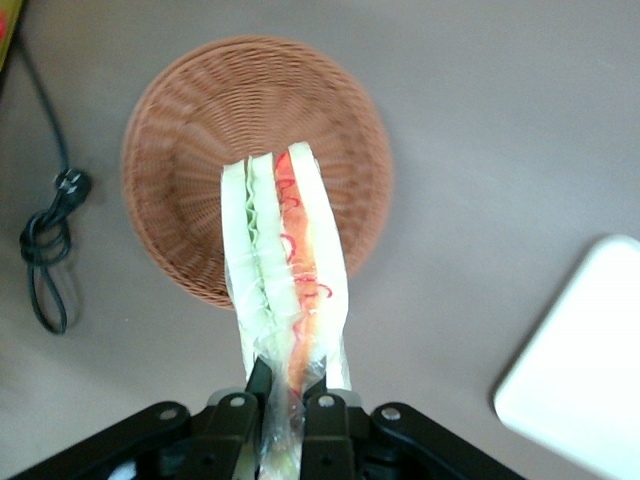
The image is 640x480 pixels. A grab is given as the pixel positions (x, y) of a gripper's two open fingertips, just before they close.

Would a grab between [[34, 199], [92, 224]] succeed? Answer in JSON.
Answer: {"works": true}

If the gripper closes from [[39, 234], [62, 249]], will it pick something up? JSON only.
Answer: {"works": false, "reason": "too_narrow"}

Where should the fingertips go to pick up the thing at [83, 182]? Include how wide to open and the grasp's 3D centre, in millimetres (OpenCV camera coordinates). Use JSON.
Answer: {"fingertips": [[25, 219], [80, 233]], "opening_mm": 75, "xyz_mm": [-345, -24, 493]}

